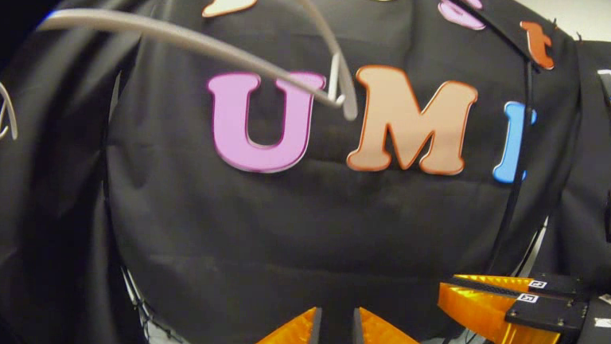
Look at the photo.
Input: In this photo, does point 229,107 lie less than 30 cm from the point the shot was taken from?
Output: No.
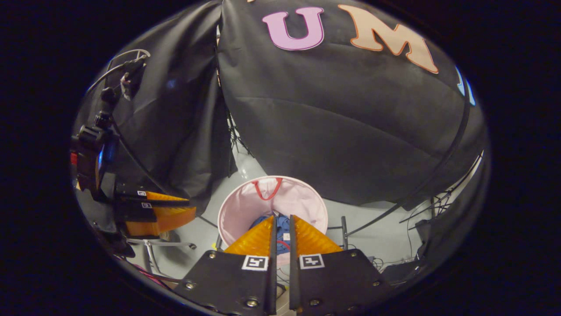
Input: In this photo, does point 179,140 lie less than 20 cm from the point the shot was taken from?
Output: No.
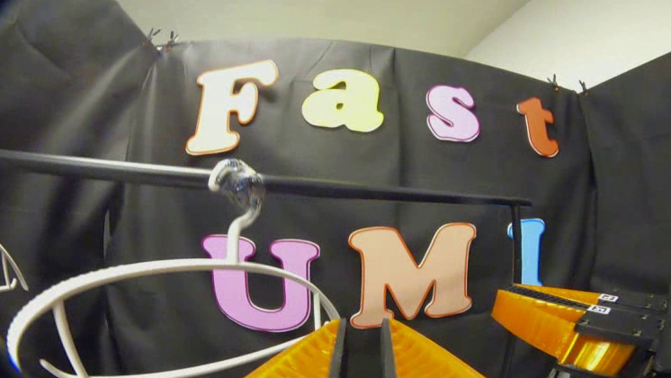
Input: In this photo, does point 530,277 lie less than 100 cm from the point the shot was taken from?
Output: Yes.
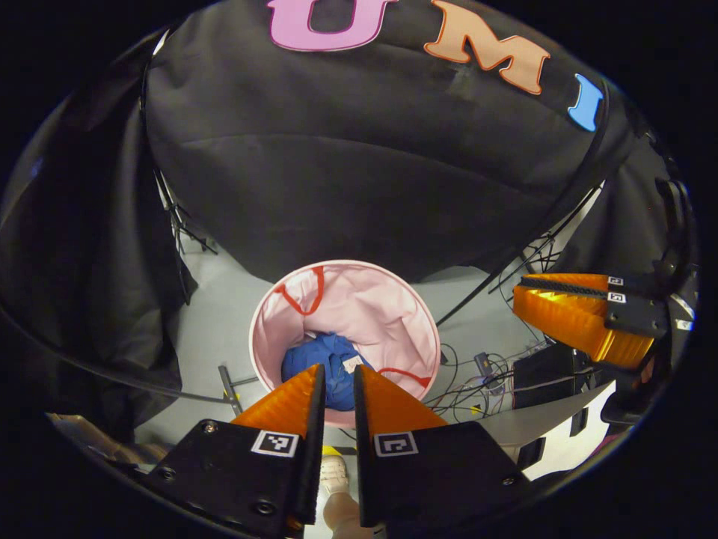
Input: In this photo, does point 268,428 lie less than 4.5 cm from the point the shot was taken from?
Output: No.
